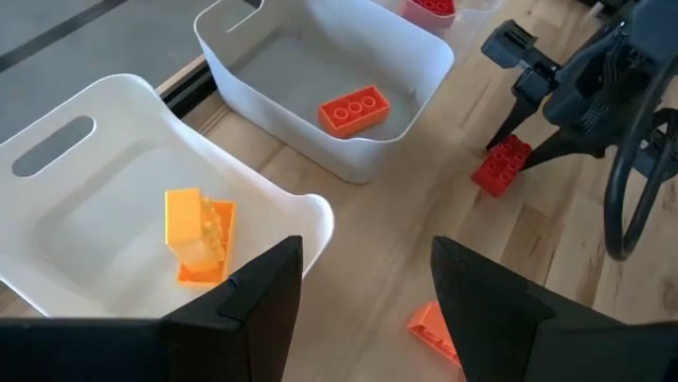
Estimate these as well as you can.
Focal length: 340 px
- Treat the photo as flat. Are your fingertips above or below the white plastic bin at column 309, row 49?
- Below.
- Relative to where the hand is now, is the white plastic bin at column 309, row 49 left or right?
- Left.
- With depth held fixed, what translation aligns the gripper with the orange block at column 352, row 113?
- Left by 0.1 centimetres; up by 1.7 centimetres.
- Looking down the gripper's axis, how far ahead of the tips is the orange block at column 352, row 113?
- 23.7 centimetres.
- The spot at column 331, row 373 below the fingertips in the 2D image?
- Yes.
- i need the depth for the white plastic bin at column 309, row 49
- 38.3 centimetres.
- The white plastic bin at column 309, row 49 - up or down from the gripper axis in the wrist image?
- Up.
